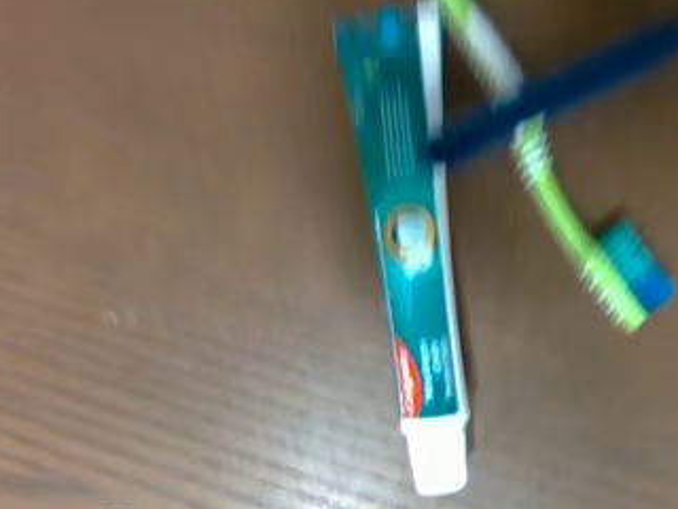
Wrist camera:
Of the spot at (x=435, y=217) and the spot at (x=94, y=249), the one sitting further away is the spot at (x=94, y=249).
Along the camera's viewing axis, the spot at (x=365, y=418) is 22.6 centimeters out.
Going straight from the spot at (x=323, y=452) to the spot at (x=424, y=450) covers 3.7 centimeters.
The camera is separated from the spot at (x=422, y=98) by 21.1 centimeters.
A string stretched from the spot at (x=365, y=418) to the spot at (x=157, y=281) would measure 8.1 centimeters.
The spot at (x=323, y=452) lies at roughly 22.8 centimeters from the camera.
